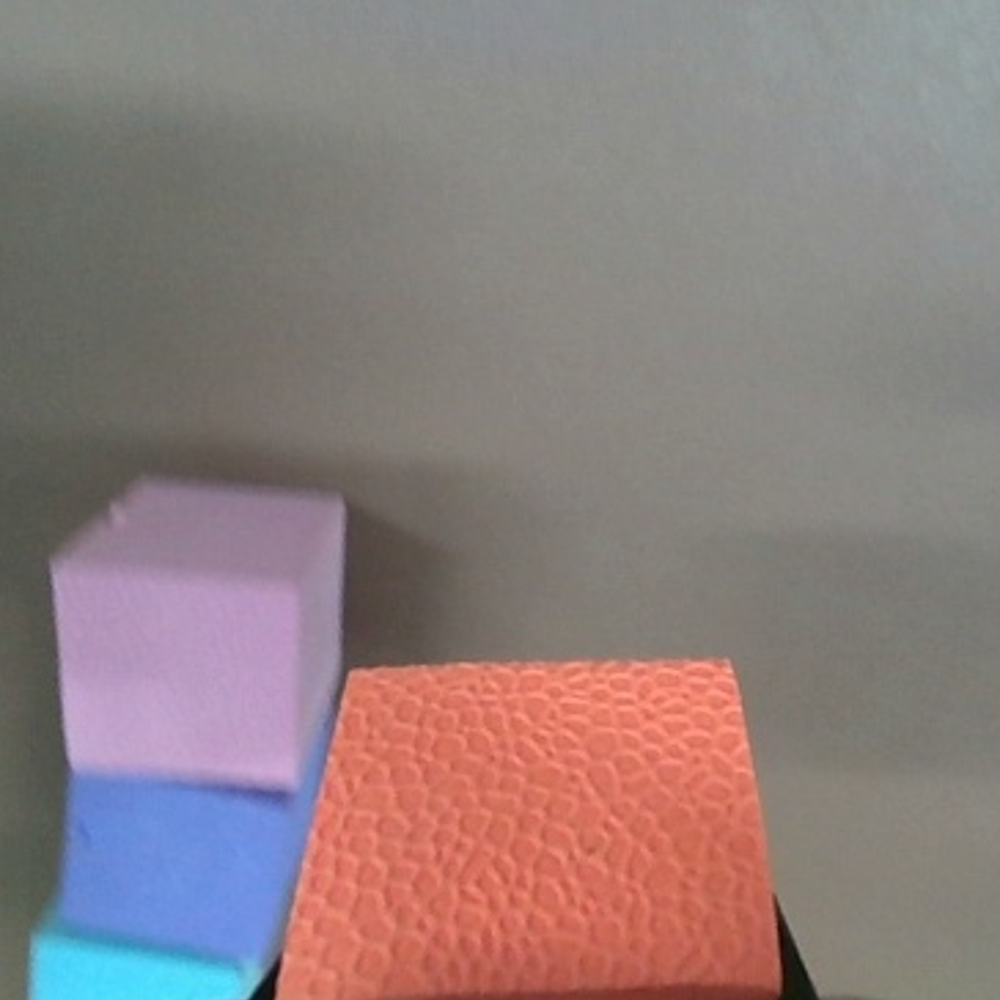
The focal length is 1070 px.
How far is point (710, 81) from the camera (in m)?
0.275
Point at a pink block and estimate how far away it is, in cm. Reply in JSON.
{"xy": [201, 594], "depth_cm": 25.4}
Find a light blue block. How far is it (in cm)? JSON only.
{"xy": [97, 993], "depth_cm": 30.4}
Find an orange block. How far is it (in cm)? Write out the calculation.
Pixel: (531, 979)
Endpoints: (289, 931), (776, 931)
Apparent size = 776 - 289 = 487 px
Physical size ≈ 5.5 cm
Distance from the camera = focal length * physical size / apparent size = 1070 * 5.5 / 487 = 12.1 cm
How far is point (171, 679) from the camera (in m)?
0.263
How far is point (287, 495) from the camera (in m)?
0.315
